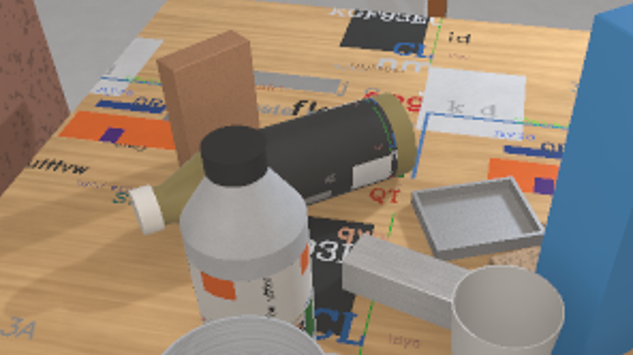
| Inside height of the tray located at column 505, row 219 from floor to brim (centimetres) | 0.8 |
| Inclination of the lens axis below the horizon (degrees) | 38 |
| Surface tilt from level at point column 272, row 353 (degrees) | 86 |
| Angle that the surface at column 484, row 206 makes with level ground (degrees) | 0 |
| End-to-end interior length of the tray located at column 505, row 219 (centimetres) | 7.0 |
